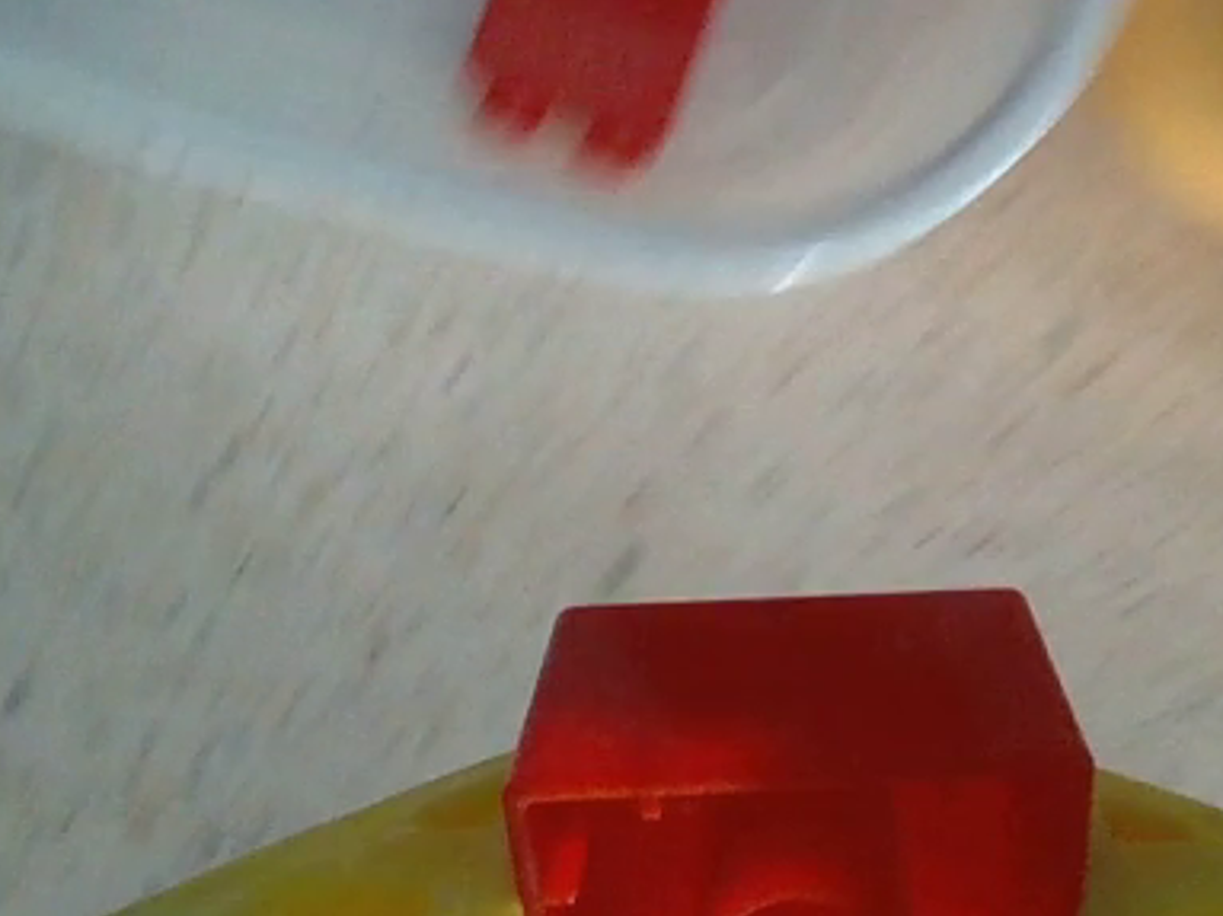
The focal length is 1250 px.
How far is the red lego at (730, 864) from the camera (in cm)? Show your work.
True span ≈ 3.2 cm
Opposite edges: (515, 864), (1084, 864)
Span in pixels = 1084 - 515 = 569 px
Depth = focal length * true span / span in pixels = 1250 * 3.2 / 569 = 7.0 cm
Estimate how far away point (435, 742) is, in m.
0.201
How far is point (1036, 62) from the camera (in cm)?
14.6
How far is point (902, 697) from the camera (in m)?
0.078
